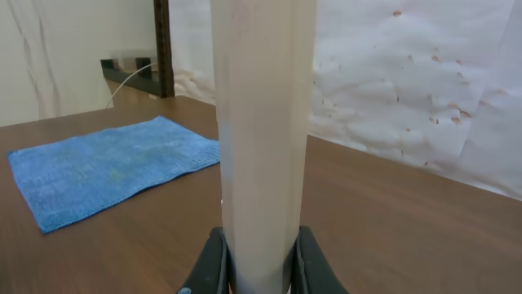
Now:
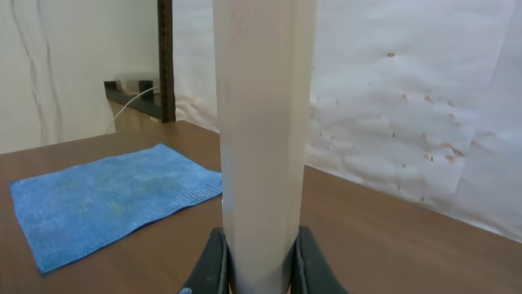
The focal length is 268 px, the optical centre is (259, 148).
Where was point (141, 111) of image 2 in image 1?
[139, 89]
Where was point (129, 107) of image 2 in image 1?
[126, 85]
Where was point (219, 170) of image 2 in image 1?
[218, 139]
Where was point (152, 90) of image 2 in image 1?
[149, 67]
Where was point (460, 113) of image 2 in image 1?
[468, 72]
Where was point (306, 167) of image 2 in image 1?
[308, 137]
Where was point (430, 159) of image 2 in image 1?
[435, 122]
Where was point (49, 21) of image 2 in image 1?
out of view
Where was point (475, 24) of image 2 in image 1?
out of view
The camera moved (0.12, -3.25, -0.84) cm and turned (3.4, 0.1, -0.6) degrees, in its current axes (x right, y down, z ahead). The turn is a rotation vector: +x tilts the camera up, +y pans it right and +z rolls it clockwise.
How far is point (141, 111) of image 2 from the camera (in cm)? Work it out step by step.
In image 1: (139, 89)
Lens distortion: small
Corrected for the turn = (139, 89) rotated by (-3.4, -0.1, 0.6) degrees = (140, 104)
Disparity in y = 104 − 111 = -7 px, too small to triangulate
Depth by eye ≈ 126.6 cm
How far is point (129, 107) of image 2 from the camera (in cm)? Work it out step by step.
In image 1: (126, 85)
Lens distortion: small
Corrected for the turn = (126, 85) rotated by (-3.4, -0.1, 0.6) degrees = (128, 100)
Disparity in y = 100 − 107 = -7 px, too small to triangulate
Depth by eye ≈ 135.3 cm
